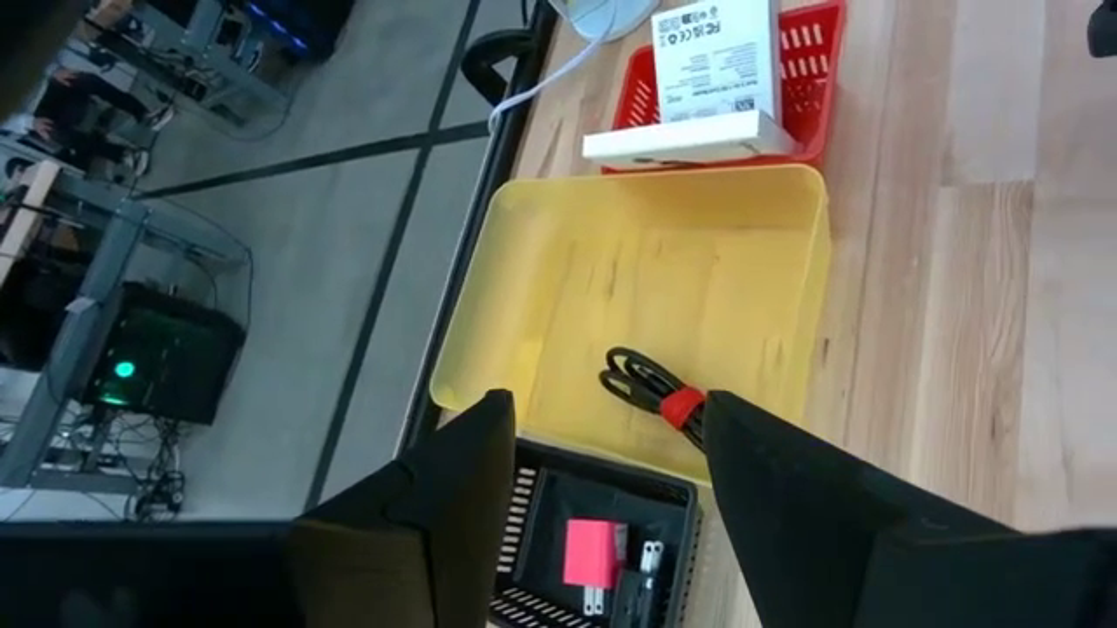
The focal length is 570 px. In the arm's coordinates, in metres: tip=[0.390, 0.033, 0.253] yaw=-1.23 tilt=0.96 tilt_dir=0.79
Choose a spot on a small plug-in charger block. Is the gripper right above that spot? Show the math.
Small plug-in charger block: at (596, 538)
Spot straight below the gripper: (837, 541)
Error right in the image ≈ -0.135 m
Error up in the image ≈ 0.009 m
Image right, in the arm's axes = (cos(yaw), sin(yaw)) = (cos(-1.23), sin(-1.23)) = (0.334, -0.942)
Image up, in the arm's axes = (-sin(yaw), cos(yaw)) = (0.942, 0.334)
Move = error right * image right + error up * image up = -0.135 * (0.334, -0.942) + 0.009 * (0.942, 0.334) = (-0.037, 0.130) m
Target = tip + move = (0.390, 0.033) + (-0.037, 0.130) = (0.353, 0.163) m
Distance to move = sqrt((-0.037)^2 + 0.130^2) = 0.135 m
Lined up (within 0.02 m)? 0.135 >= 0.02, so no
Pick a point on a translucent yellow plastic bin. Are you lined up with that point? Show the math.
Translucent yellow plastic bin: at (665, 262)
Spot straight below the gripper: (837, 541)
Error right in the image ≈ -0.076 m
Error up in the image ≈ 0.201 m
Image right, in the arm's axes = (cos(yaw), sin(yaw)) = (cos(-1.23), sin(-1.23)) = (0.334, -0.942)
Image up, in the arm's axes = (-sin(yaw), cos(yaw)) = (0.942, 0.334)
Move = error right * image right + error up * image up = -0.076 * (0.334, -0.942) + 0.201 * (0.942, 0.334) = (0.164, 0.139) m
Target = tip + move = (0.390, 0.033) + (0.164, 0.139) = (0.554, 0.172) m
Distance to move = sqrt(0.164^2 + 0.139^2) = 0.215 m
Lined up (within 0.02 m)? 0.215 >= 0.02, so no
